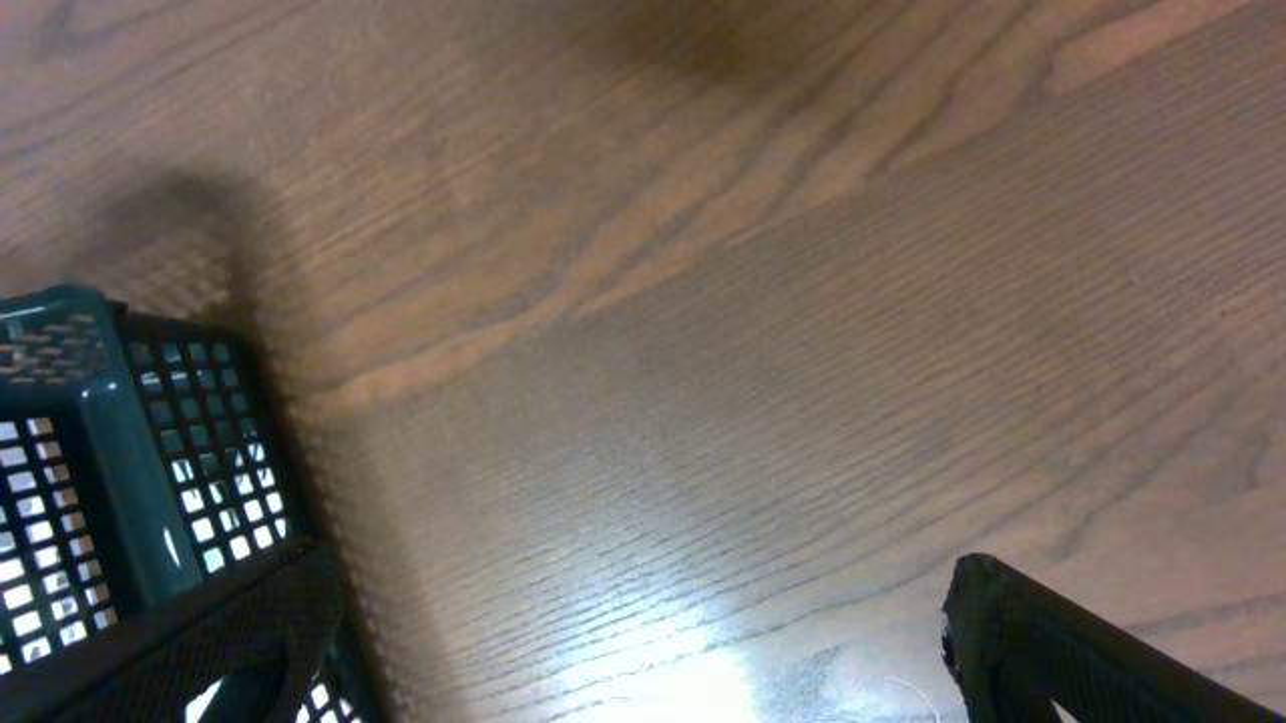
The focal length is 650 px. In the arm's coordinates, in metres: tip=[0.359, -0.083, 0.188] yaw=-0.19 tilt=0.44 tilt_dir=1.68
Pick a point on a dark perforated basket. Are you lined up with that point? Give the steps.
Dark perforated basket: at (95, 408)
Where the gripper would land: (698, 433)
Gap right in the image ≈ -0.300 m
Gap up in the image ≈ 0.004 m
Image right, in the arm's axes = (cos(yaw), sin(yaw)) = (cos(-0.19), sin(-0.19)) = (0.982, -0.189)
Image up, in the arm's axes = (-sin(yaw), cos(yaw)) = (0.189, 0.982)
Move = gap right · image right + gap up · image up = -0.300 · (0.982, -0.189) + 0.004 · (0.189, 0.982) = (-0.294, 0.061) m
New position = tip + move = (0.359, -0.083) + (-0.294, 0.061) = (0.065, -0.022) m
Length of the move = √((-0.294)² + 0.061²) = 0.300 m
Lined up (within 0.02 m)? 0.300 ≥ 0.02, so no
